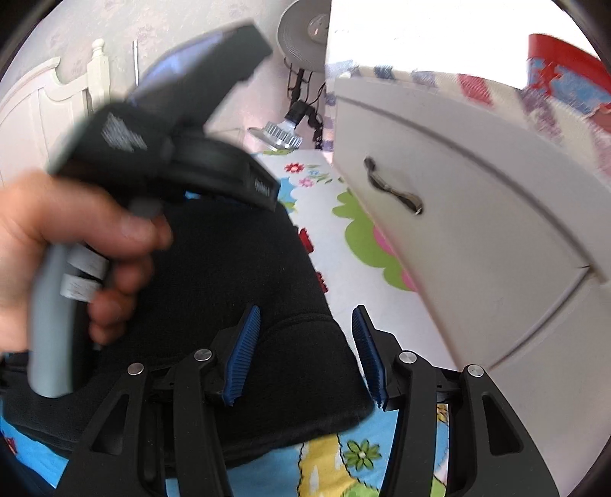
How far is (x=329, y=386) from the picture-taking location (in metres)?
0.080

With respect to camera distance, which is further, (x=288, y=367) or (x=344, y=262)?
(x=344, y=262)

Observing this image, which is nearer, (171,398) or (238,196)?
(171,398)

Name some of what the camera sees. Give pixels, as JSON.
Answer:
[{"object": "headboard", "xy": [38, 107]}]

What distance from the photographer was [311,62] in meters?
0.500

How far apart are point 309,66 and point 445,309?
2.240ft

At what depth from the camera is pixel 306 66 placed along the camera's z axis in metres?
0.515

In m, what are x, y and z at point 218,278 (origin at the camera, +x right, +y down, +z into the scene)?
(-0.053, 0.015, 0.131)

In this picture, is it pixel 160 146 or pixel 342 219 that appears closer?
pixel 160 146

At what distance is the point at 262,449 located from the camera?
62mm

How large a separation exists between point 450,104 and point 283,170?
1.028 feet

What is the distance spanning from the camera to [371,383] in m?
0.074

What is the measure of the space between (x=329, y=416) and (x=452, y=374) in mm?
48

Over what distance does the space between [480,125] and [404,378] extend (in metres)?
0.152

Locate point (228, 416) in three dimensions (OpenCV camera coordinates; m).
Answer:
(-0.029, 0.060, 0.068)

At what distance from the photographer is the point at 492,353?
119 millimetres

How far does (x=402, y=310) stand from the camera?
196 millimetres

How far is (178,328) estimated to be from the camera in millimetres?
108
